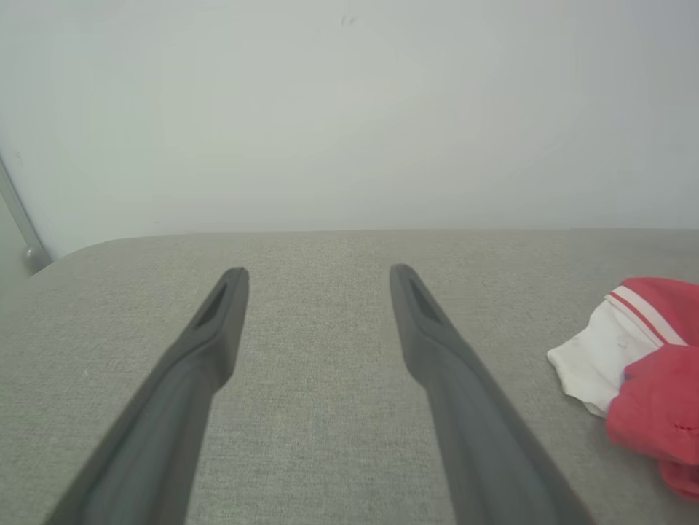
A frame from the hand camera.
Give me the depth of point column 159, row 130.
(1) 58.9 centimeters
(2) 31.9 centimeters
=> (1)
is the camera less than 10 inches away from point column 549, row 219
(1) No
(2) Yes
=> (1)
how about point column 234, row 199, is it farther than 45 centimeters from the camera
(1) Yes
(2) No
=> (1)
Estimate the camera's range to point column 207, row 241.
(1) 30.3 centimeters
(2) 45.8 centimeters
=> (2)
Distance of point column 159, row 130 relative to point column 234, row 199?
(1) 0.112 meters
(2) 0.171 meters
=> (2)
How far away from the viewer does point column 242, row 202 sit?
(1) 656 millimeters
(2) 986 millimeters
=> (1)
